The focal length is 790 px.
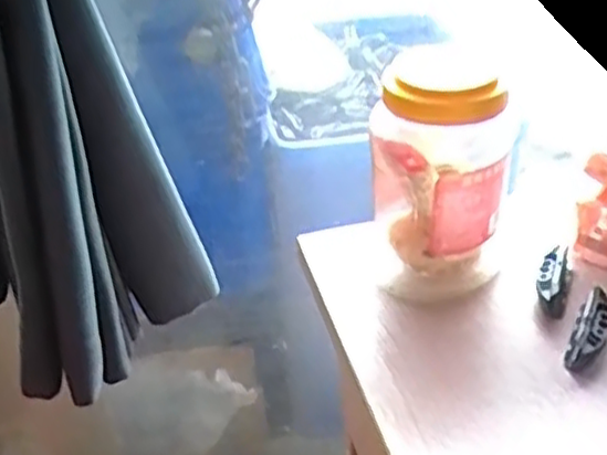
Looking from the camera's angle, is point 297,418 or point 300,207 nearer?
point 300,207

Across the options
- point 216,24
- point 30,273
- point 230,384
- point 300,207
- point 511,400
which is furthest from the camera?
point 230,384

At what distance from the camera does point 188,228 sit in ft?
2.22

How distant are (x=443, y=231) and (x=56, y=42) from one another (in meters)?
0.29

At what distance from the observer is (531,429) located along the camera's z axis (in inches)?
19.09

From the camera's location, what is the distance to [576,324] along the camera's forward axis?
55.7cm

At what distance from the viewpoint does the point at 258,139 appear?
1.07m

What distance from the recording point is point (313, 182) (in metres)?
1.20

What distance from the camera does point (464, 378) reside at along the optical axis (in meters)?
0.53

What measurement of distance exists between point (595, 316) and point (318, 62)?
1.02 metres

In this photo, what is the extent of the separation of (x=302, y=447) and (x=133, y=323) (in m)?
0.76

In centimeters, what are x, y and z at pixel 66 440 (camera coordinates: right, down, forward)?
(-37.4, 33.7, 126.3)

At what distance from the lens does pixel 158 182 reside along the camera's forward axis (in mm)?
627

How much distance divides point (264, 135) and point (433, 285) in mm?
564

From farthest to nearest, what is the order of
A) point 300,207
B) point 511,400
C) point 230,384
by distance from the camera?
point 230,384, point 300,207, point 511,400

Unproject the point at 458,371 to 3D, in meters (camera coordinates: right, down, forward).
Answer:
(0.105, 0.098, 0.537)

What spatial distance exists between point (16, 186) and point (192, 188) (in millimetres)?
319

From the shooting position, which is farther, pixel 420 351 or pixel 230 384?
pixel 230 384

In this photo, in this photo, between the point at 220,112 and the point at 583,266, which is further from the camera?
the point at 220,112

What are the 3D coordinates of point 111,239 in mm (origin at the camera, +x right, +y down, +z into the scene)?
(-151, 9, 627)

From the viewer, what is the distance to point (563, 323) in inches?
22.13

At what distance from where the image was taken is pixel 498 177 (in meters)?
0.55

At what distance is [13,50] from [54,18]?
4.0 centimetres
